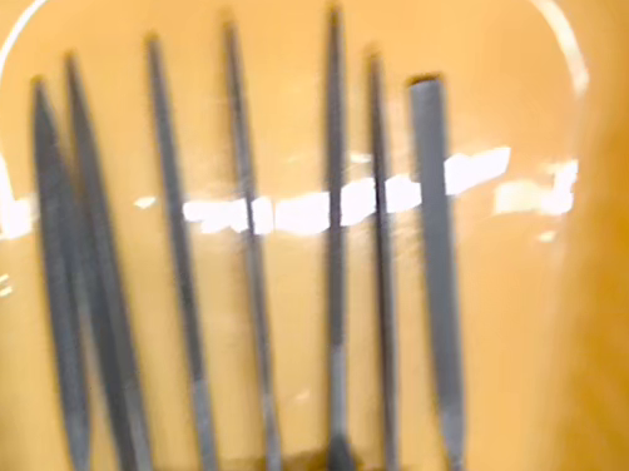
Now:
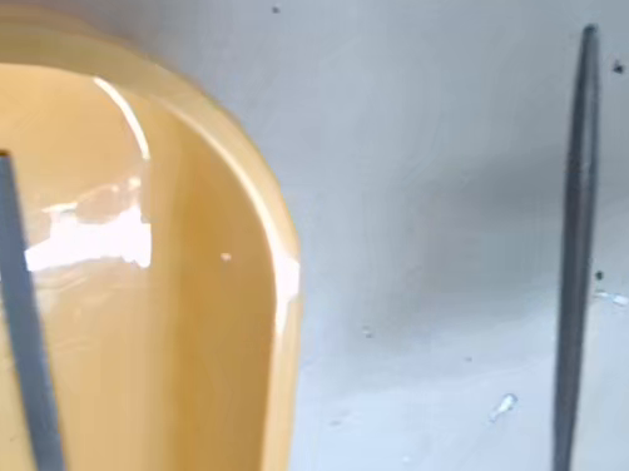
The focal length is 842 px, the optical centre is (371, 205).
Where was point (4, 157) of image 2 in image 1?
[437, 81]
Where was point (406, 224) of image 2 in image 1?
out of view
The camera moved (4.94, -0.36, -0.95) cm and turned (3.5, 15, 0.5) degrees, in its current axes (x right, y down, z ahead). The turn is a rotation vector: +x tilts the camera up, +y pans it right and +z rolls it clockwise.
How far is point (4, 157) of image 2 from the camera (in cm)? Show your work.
Same point in image 1: (437, 81)
Lens distortion: small, but non-square pixels can throw off triangulation
Depth: about 19.0 cm
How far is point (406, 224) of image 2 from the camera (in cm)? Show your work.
Same point in image 1: out of view, so can't triangulate
Depth: about 23.9 cm
